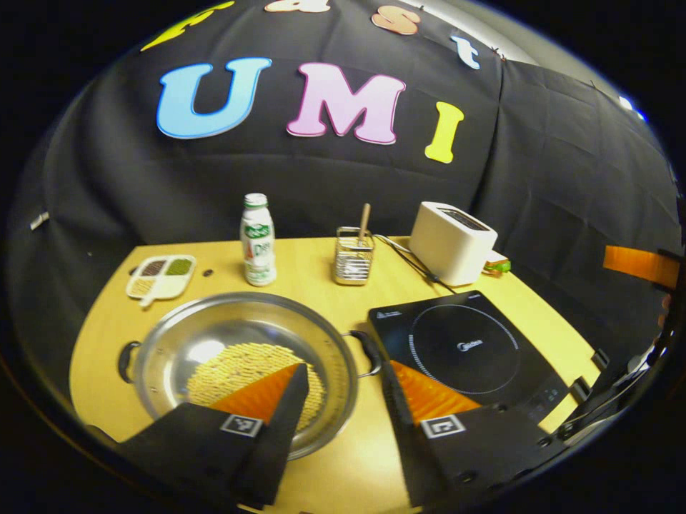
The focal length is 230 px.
- What's the straight distance from the induction cooktop at (465, 350) over to the point at (480, 266) in cm?
- My estimate is 27.1cm.
- Can you tell if the point at (405, 223) is closer to the camera than the induction cooktop at (465, 350)?
- No.
- does the point at (324, 396) exceed 36cm in distance from the camera
- No.
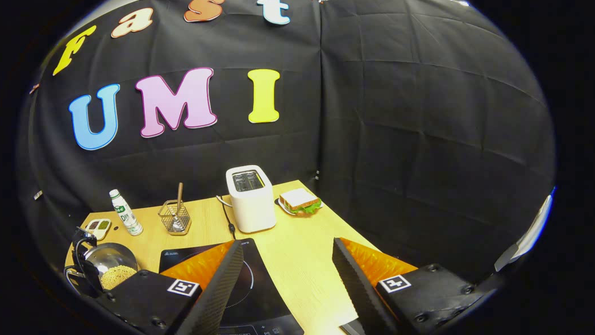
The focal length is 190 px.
- What's the straight distance from the point at (189, 44) over to the cooktop at (256, 299) in cm?
- My estimate is 105.4cm.
- Can you tell if the sandwich at (299, 201) is closer to the camera than the cooktop at (256, 299)?
- No.
- does the point at (255, 174) exceed 80cm in distance from the camera
- No.
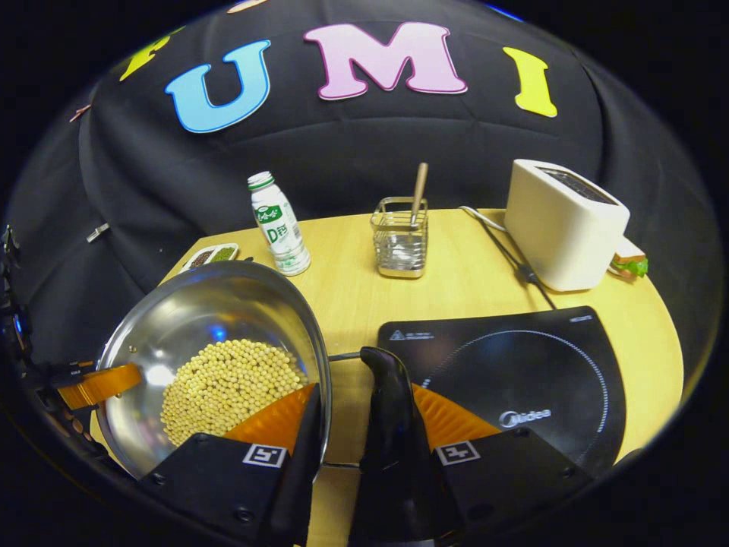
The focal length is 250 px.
- What's the straight distance from the bottle at (280, 224) over to the wooden table at (463, 281) in cm?
- My estimate is 29.5cm.
- Can you tell if the point at (347, 200) is closer to the camera than the bottle at (280, 224)?
- No.
- does the point at (449, 289) exceed 50cm in distance from the camera
- No.
